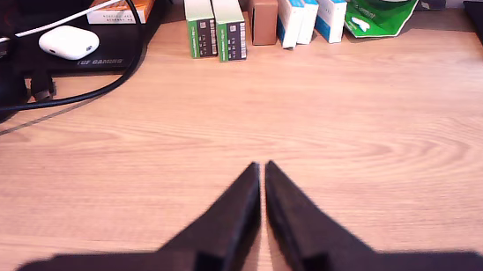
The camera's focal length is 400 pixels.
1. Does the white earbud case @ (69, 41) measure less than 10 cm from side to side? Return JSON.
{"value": true}
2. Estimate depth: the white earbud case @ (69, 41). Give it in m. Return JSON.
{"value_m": 0.440}
